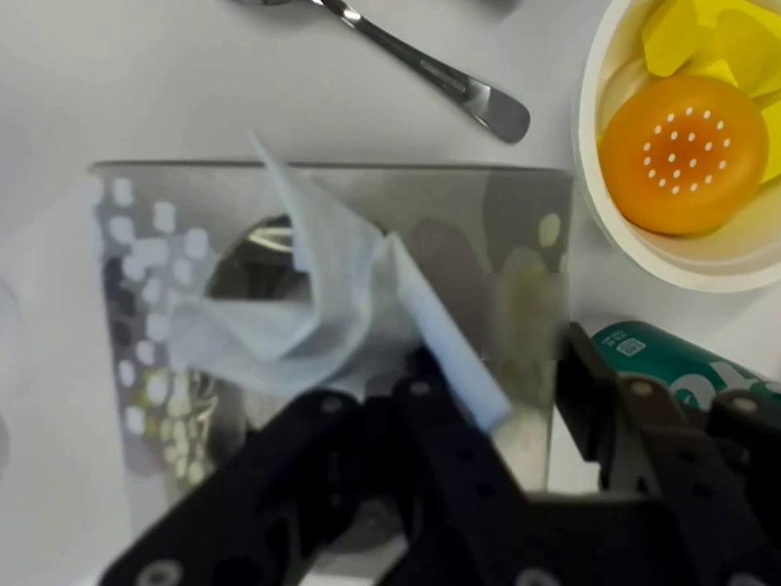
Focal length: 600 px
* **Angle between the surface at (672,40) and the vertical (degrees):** 36
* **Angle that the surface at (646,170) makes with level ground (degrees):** 32
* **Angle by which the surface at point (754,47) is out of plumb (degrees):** 63
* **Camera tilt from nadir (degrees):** 18
